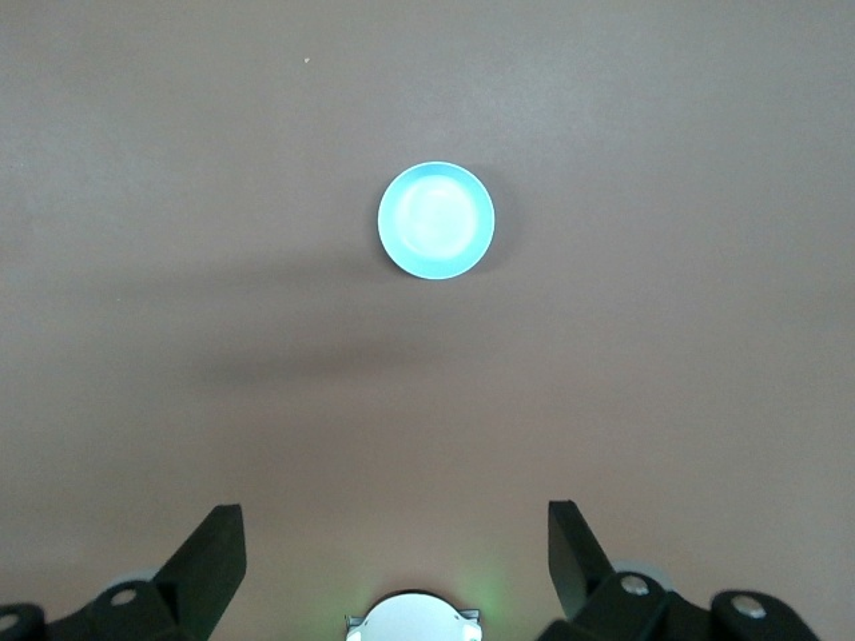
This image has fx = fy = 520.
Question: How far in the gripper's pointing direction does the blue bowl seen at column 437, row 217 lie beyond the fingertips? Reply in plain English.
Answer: Around 426 mm to go.

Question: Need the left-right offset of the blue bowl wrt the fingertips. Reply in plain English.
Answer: 22 mm to the right, approximately.

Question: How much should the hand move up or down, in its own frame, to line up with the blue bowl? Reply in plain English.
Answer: Go 128 mm up.

